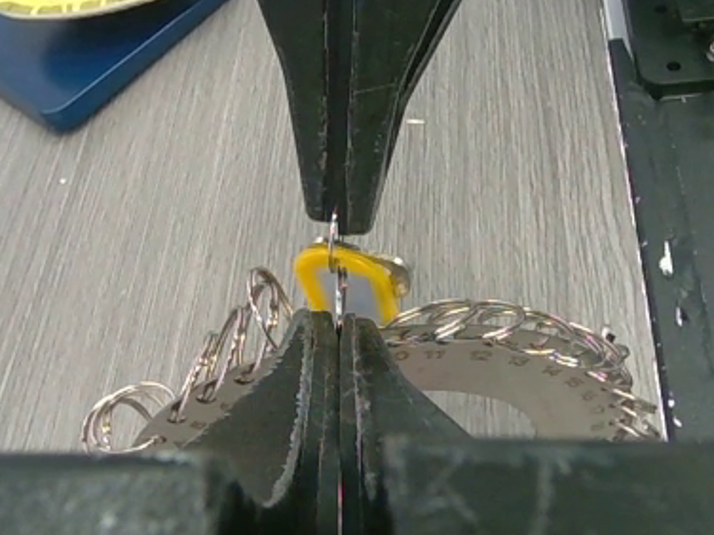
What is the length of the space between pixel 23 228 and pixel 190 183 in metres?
0.09

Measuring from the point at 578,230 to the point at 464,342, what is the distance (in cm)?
16.4

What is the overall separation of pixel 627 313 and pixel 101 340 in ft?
0.75

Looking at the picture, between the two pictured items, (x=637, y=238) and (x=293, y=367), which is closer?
(x=293, y=367)

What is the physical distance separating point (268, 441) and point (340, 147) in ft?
0.20

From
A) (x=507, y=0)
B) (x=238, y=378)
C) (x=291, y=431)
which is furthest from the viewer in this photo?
(x=507, y=0)

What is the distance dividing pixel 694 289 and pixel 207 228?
217 mm

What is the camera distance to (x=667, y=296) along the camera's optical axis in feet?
0.96

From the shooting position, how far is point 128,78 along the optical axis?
42.6cm

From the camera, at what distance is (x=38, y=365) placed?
0.34 m

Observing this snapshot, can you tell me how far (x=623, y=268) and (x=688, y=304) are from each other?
28 millimetres

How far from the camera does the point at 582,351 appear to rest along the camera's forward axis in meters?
0.18

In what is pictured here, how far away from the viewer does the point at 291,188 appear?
362mm

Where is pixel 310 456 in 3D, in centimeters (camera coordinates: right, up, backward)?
(-0.5, -2.0, -8.1)

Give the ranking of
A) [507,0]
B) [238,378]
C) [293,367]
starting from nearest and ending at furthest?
[293,367], [238,378], [507,0]

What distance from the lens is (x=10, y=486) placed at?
34 millimetres

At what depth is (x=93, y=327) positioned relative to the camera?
344 millimetres

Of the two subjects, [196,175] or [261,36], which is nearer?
[196,175]

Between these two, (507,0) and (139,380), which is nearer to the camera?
(139,380)

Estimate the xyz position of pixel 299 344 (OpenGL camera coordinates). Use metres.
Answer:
(-0.010, -0.013, -0.127)

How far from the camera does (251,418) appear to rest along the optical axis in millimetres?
94

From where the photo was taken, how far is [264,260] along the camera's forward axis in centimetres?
34.4

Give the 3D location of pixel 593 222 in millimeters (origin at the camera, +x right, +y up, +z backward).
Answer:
(100, 19, -316)
